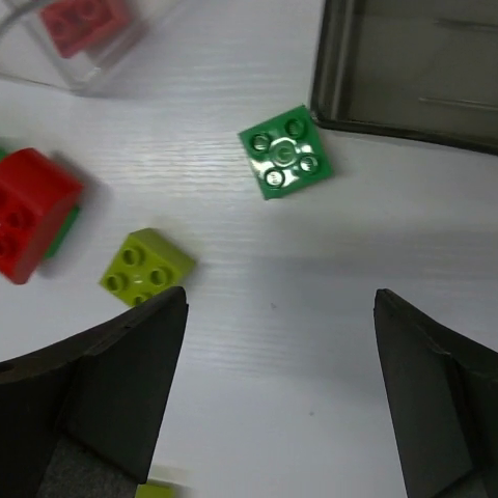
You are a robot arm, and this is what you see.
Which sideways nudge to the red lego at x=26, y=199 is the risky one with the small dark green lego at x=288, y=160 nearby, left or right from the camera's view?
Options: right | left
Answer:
right
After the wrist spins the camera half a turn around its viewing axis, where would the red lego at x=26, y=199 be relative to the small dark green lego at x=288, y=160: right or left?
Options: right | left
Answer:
right
